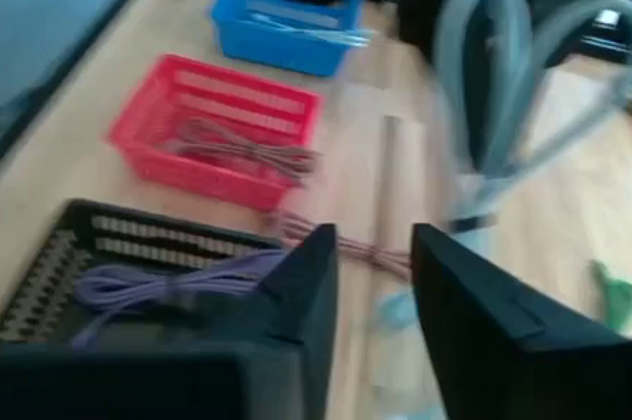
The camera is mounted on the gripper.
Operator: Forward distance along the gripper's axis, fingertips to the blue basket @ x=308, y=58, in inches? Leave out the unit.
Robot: 16.5
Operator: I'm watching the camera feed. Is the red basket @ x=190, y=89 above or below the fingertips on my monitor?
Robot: above
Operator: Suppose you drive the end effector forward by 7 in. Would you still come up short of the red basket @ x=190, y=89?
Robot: yes
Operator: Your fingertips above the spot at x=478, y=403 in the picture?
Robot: yes
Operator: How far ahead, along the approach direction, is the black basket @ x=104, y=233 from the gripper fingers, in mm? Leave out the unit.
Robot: 198
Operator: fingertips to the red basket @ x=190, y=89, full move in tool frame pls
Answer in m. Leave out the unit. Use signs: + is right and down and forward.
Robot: -0.149, 0.036, 0.343
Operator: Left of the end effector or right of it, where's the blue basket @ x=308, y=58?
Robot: left
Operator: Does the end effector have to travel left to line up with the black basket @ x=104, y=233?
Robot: yes
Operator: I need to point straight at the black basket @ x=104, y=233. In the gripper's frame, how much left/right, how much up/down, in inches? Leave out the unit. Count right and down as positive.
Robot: -7.0, 4.3
